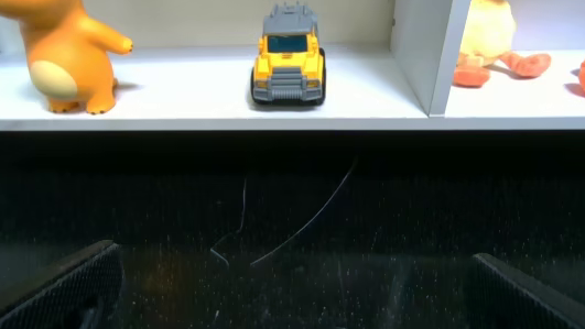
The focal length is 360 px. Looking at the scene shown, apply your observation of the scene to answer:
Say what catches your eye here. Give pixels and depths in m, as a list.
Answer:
- shelf [205,110]: 0.306 m

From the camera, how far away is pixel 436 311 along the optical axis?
0.250 metres

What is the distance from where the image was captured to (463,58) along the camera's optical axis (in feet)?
1.103

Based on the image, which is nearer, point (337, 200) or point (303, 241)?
point (303, 241)

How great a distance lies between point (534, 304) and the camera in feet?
0.244

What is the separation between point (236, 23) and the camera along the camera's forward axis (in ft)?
1.445

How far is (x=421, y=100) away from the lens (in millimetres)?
306

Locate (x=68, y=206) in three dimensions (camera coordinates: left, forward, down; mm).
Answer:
(227, 348, 43)

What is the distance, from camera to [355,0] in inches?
16.65

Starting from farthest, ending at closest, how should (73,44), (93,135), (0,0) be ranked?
(93,135) > (73,44) > (0,0)

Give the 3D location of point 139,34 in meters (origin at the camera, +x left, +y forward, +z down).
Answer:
(0.200, 0.451, -0.169)

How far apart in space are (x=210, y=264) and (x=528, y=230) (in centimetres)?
26.7

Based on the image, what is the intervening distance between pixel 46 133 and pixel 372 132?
0.437m

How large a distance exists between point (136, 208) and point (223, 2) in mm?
264

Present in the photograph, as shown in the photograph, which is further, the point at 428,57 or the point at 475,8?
the point at 475,8

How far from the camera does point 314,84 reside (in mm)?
283

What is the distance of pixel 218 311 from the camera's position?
0.250 metres

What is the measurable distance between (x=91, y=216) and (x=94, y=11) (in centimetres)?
27.0
